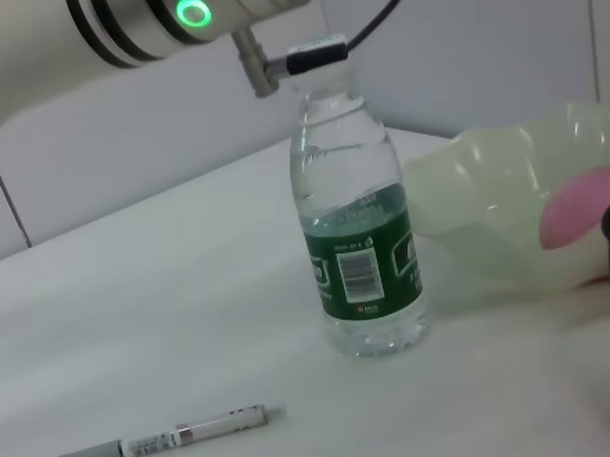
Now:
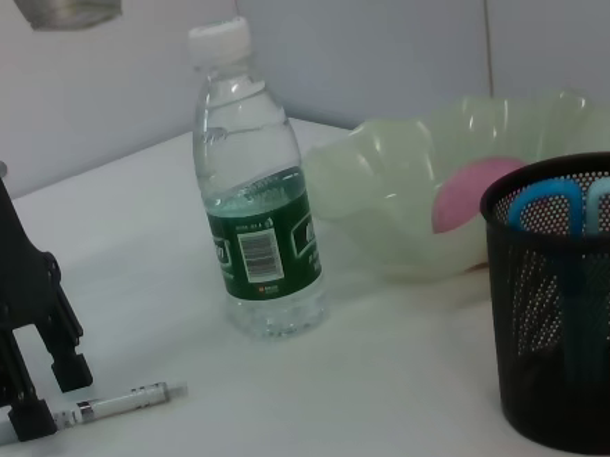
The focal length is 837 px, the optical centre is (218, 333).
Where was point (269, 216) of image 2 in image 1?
[369, 235]
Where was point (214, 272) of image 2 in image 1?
[311, 290]
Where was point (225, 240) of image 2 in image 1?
[323, 259]
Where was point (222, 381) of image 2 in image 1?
[321, 403]
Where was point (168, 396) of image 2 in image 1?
[266, 419]
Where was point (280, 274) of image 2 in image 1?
[380, 294]
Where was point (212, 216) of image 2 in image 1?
[310, 236]
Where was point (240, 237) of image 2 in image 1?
[339, 257]
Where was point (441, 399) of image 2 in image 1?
[557, 425]
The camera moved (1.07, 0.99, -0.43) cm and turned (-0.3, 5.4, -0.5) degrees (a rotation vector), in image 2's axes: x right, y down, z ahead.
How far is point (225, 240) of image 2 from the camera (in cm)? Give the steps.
Same point in image 1: (323, 259)
Lens distortion: small
Without the rotation = (323, 259) rotated by (0.3, -5.4, 0.5) degrees = (244, 256)
Parallax in x = 244 - 225 = 19 px
Pixels from centre = 244 - 218 = 26 px
Depth = (focal length × move right - pixels from centre × move ahead) / parallax = (837 × 1.07 - 26 × (-0.43)) / 19 = (895.59 - (-11.18)) / 19 = 906.77 / 19 = 47.7 cm
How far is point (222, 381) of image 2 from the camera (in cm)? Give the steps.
Same point in image 1: (321, 403)
Lens distortion: small
Without the rotation = (321, 403) rotated by (0.3, -5.4, 0.5) degrees = (241, 399)
Parallax in x = 241 - 222 = 19 px
Pixels from centre = 241 - 218 = 23 px
Depth = (focal length × move right - pixels from centre × move ahead) / parallax = (837 × 1.07 - 23 × (-0.43)) / 19 = (895.59 - (-9.89)) / 19 = 905.48 / 19 = 47.7 cm
